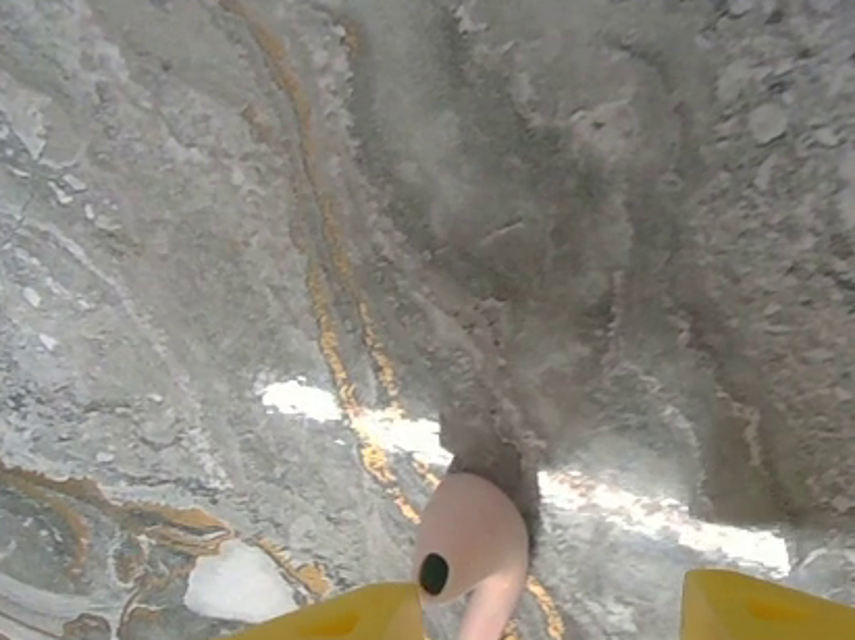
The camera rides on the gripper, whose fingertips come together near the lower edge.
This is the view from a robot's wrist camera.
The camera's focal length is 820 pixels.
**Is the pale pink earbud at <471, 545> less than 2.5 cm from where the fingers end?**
Yes

